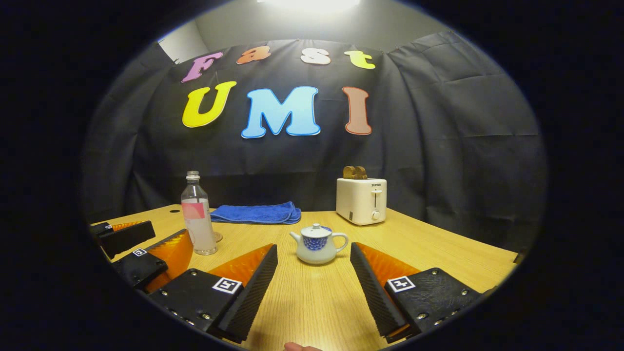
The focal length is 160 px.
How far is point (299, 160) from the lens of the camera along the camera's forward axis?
643 millimetres

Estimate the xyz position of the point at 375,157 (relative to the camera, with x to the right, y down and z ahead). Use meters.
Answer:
(0.307, -0.120, 0.705)

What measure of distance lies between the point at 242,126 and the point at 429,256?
814 mm

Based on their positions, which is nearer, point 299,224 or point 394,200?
point 299,224

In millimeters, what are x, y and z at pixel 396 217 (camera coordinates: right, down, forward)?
(321, 163, 517)

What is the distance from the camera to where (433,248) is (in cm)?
24.5

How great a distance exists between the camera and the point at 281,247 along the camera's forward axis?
322mm

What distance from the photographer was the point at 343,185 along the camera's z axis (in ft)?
1.788

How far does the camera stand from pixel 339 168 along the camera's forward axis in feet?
2.210

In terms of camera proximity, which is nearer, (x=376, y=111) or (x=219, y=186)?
(x=219, y=186)

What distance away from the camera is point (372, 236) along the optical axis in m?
0.370

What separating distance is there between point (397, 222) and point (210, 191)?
2.558 ft

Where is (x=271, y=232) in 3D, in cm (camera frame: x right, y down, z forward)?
(-11.8, 17.4, 41.4)

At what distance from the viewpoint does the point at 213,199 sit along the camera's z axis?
61.2 centimetres

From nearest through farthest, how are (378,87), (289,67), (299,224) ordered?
1. (299,224)
2. (289,67)
3. (378,87)

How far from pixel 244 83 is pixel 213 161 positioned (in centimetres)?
48.7

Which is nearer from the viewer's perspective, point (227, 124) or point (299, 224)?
point (299, 224)

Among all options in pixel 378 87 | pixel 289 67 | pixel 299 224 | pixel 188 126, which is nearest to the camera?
pixel 299 224

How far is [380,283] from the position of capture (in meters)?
0.071

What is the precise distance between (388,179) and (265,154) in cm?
59.0

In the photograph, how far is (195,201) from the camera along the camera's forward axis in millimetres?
231

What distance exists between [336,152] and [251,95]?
52.1 cm

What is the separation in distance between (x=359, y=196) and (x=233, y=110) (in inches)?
26.74
